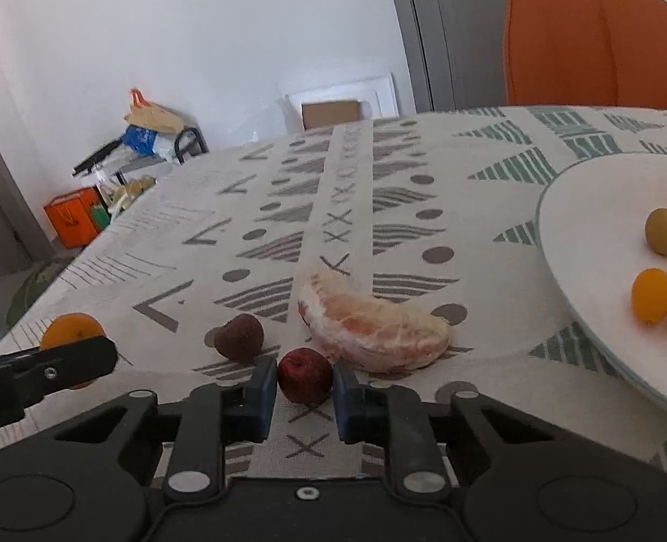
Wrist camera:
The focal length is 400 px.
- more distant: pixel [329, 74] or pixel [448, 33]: Pixel [329, 74].
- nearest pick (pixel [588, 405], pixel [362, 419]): Pixel [362, 419].
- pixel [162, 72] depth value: 5.2 feet.
